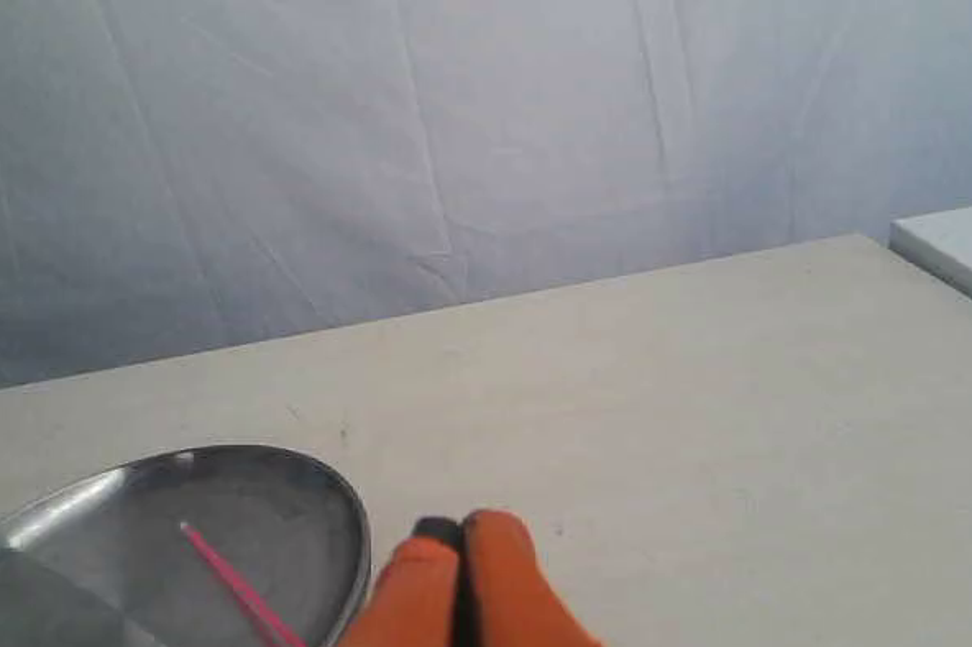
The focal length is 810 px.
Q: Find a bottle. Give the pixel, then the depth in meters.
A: I don't see any bottle in this image.
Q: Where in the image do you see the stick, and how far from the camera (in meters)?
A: (242, 593), 0.41 m
